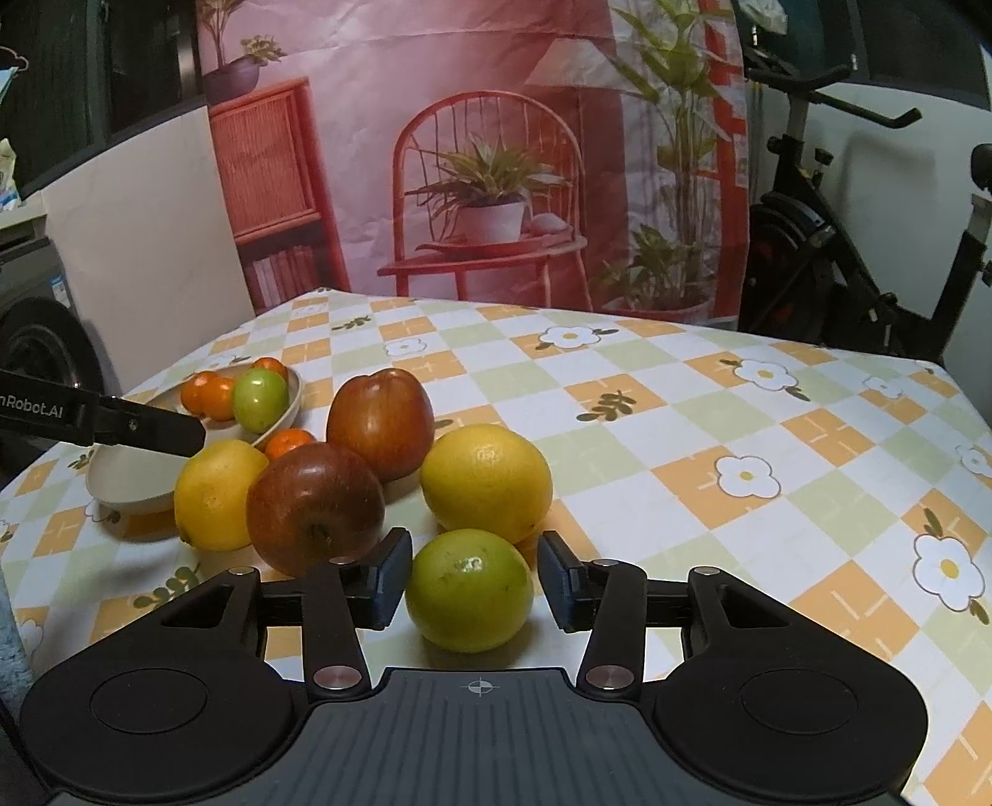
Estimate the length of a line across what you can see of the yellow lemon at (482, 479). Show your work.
Physical size ≈ 5.9 cm
Edges: (422, 467), (551, 494)
Apparent size = sqrt((551 - 422)^2 + (494 - 467)^2) = 132 px
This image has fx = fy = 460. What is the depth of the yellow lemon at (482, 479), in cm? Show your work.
Depth = focal length * physical size / apparent size = 460 * 5.9 / 132 = 20.6 cm
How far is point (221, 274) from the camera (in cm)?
106.0
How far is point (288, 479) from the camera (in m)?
0.183
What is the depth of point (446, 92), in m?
0.723
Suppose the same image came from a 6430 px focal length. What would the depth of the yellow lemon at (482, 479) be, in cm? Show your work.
Depth = focal length * physical size / apparent size = 6430 * 5.9 / 132 = 287.4 cm
